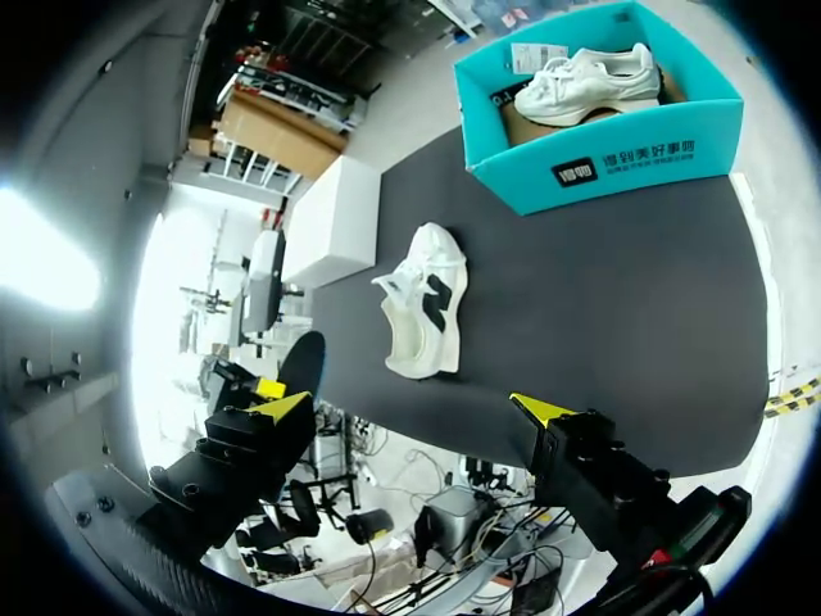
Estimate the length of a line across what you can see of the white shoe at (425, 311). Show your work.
Actual size ≈ 25.8 cm
Endpoints: (413, 237), (435, 373)
Apparent size = √((435 − 413)² + (373 − 237)²) = 138 px
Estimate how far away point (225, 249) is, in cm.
382.5
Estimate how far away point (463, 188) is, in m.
0.519
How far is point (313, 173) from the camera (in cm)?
342.4
